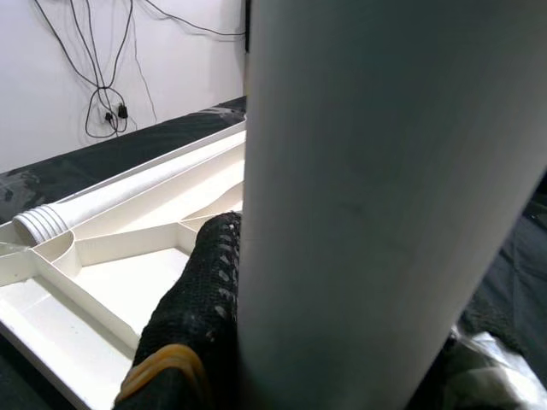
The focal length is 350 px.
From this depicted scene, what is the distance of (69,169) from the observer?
0.476 m

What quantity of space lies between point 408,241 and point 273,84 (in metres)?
0.029

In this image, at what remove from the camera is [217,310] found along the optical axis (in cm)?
6.1

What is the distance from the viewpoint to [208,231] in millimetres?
82

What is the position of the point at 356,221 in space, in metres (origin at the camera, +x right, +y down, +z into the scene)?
(0.011, 0.003, 0.048)

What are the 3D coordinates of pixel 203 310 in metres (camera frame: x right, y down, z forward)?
(-0.013, 0.019, 0.060)

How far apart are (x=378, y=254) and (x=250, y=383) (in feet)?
0.107

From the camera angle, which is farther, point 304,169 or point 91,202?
point 91,202

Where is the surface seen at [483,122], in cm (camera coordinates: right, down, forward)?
(2.5, -0.9, 4.1)

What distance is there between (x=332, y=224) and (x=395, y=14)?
0.089 feet

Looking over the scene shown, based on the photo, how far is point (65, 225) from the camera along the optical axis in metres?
0.323

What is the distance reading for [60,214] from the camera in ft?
1.074

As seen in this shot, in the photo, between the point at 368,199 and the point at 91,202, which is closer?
the point at 368,199

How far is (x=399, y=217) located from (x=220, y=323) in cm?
3.5

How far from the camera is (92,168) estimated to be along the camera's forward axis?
485mm

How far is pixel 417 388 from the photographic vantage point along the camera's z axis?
2.54 inches

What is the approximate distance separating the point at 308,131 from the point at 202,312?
36mm

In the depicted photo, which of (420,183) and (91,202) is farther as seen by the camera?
(91,202)

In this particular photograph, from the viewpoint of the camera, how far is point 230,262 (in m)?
0.071

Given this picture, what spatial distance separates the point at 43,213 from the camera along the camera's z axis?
321 millimetres

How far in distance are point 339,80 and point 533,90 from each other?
2.3 cm
